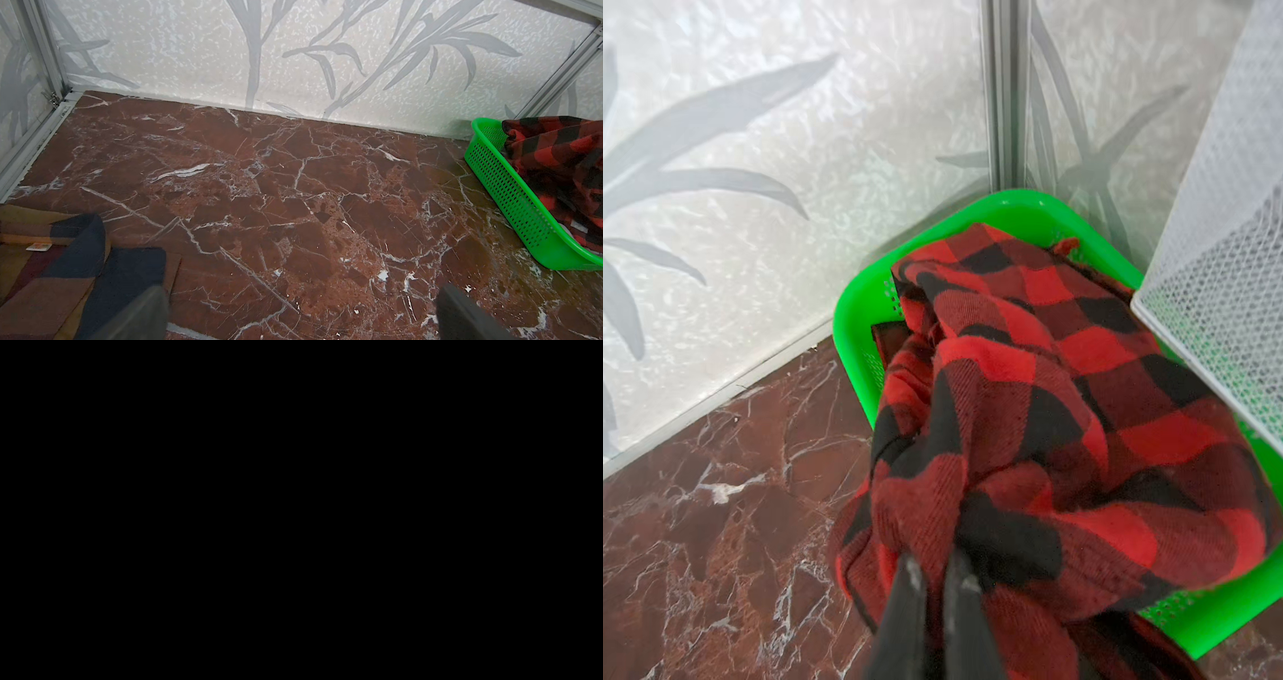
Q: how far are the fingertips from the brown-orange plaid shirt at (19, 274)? The brown-orange plaid shirt at (19, 274) sits 380mm from the gripper's fingertips.
